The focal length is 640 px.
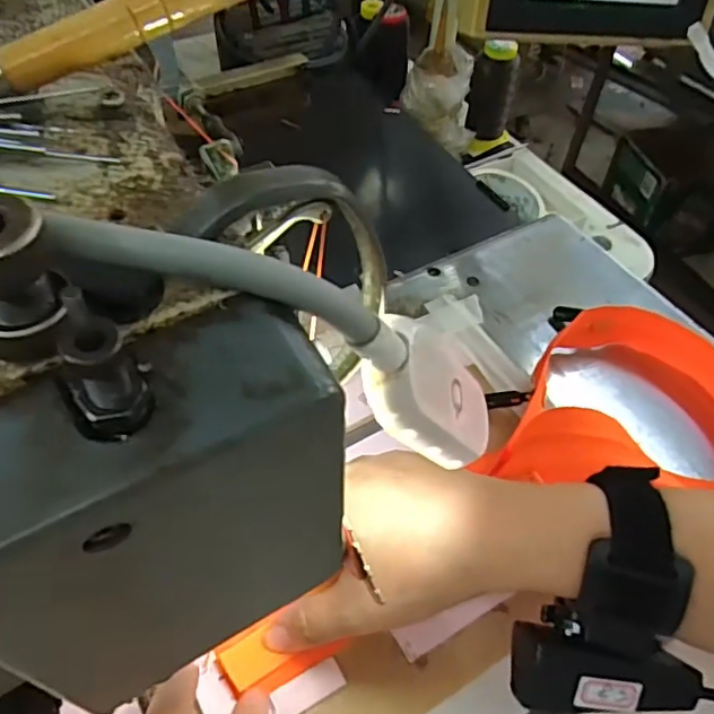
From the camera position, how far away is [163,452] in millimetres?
113

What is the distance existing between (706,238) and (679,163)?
0.607ft

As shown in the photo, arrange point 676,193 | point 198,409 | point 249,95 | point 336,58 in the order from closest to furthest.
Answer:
point 198,409
point 249,95
point 336,58
point 676,193

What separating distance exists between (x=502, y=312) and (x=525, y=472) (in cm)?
14.4

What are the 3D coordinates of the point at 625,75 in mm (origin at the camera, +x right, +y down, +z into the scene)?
(800, -840, 1906)

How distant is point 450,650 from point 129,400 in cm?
25.8

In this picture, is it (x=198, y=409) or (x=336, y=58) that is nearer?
(x=198, y=409)

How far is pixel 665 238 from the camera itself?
1.42 meters

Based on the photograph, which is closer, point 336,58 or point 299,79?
point 299,79

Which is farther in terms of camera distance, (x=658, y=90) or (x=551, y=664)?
(x=658, y=90)

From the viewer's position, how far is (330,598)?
0.909 feet

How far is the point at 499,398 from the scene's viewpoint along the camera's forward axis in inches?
15.41

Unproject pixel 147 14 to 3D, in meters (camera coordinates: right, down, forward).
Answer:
(-0.052, -0.085, 0.158)

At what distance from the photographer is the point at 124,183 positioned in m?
0.15

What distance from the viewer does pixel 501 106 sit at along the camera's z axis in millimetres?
712

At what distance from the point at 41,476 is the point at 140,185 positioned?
7.4 centimetres

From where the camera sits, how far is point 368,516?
27.0 centimetres

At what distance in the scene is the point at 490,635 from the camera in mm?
318

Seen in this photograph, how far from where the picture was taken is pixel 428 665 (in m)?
0.31

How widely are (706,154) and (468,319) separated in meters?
1.23

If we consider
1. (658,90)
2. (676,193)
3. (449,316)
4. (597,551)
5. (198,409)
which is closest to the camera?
(198,409)

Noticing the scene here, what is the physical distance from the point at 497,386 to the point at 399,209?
0.47 m

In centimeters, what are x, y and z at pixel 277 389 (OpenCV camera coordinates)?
(-1.5, 0.6, 12.1)
